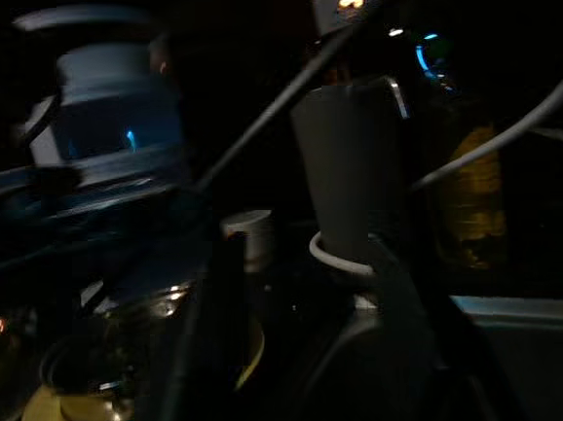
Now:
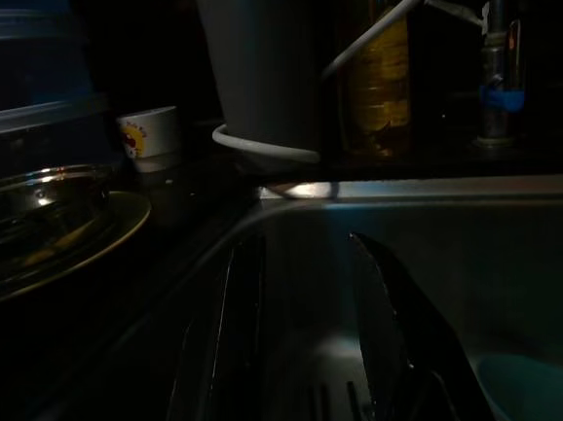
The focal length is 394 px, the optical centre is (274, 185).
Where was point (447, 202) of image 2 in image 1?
[558, 327]
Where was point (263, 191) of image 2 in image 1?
[358, 299]
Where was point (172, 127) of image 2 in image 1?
[269, 231]
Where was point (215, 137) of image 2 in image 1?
[313, 251]
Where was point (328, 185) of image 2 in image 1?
hidden
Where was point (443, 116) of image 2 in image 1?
[542, 225]
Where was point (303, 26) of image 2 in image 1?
[393, 151]
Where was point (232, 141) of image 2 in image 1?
[329, 259]
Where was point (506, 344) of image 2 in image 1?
out of view
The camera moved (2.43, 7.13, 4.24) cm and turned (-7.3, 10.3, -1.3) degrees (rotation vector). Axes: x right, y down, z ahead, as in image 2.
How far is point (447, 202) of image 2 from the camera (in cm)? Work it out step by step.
Same point in image 1: (558, 327)
Lens distortion: small
With the camera's turn undone = (558, 327) rotated by (7.3, -10.3, 1.3) degrees = (452, 266)
Shift in y = 266 - 202 = 64 px
Pixels from centre = 266 - 185 = 81 px
Depth = (focal length × move down - pixels from centre × move ahead) / shift = (394 × 7.13 - 81 × 4.24) / 64 = (2809.22 - 343.44) / 64 = 2465.78 / 64 = 38.5 cm
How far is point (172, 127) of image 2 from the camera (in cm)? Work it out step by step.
Same point in image 1: (269, 231)
Lens distortion: small
With the camera's turn undone = (269, 231) rotated by (7.3, -10.3, 1.3) degrees = (197, 180)
Shift in y = 180 - 127 = 53 px
Pixels from centre = 180 - 185 = -5 px
Depth = (focal length × move down - pixels from centre × move ahead) / shift = (394 × 7.13 - (-5) × 4.24) / 53 = (2809.22 - (-21.2)) / 53 = 2830.42 / 53 = 53.4 cm
